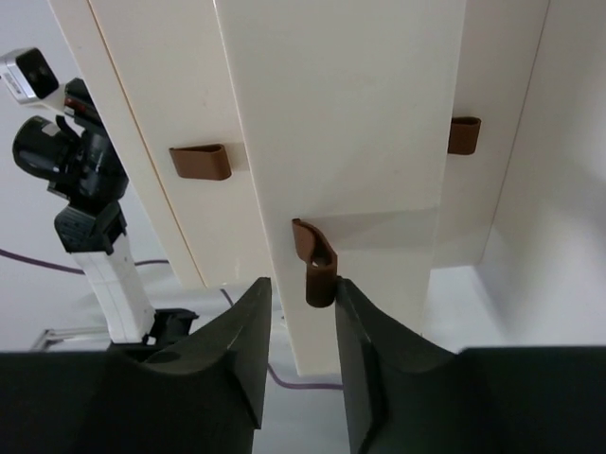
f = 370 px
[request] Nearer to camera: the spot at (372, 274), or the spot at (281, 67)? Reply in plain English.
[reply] When the spot at (372, 274) and the spot at (281, 67) are compared by distance to the camera, the closer is the spot at (281, 67).
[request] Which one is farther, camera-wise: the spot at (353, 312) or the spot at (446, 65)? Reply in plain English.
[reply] In terms of distance to the camera, between the spot at (353, 312) and the spot at (446, 65) the larger belongs to the spot at (446, 65).
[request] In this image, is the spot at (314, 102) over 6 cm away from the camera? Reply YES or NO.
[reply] YES
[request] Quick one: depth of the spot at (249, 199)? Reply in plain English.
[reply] The spot at (249, 199) has a depth from the camera of 26.1 cm.
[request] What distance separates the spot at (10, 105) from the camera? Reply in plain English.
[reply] In camera coordinates, the spot at (10, 105) has a depth of 64.9 cm.
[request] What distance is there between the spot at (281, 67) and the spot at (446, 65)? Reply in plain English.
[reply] Going straight from the spot at (281, 67) to the spot at (446, 65) covers 5.6 cm.
